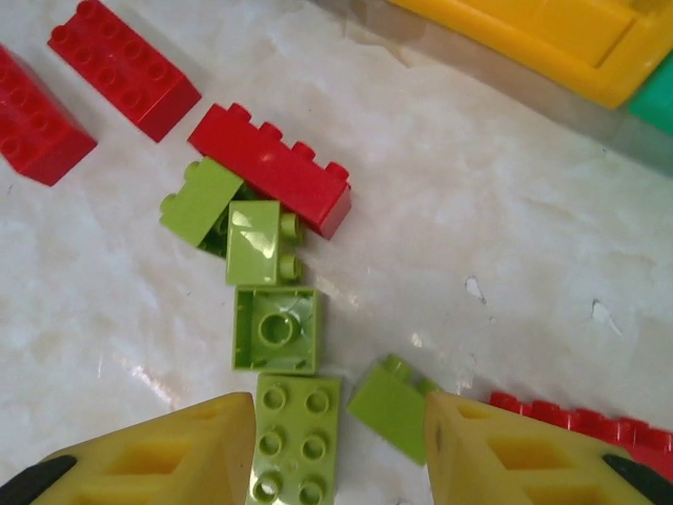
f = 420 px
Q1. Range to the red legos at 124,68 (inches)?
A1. 7.2 inches

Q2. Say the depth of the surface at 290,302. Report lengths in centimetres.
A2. 16.3 centimetres

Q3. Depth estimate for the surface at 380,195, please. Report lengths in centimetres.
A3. 18.3 centimetres

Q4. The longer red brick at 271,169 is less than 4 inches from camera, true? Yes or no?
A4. No

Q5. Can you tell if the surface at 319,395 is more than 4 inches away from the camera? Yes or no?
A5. Yes

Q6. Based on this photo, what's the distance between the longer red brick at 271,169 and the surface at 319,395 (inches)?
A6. 3.4 inches

